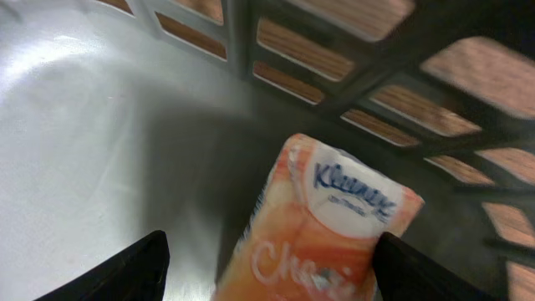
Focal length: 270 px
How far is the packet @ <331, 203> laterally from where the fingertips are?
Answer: Right 0.020m
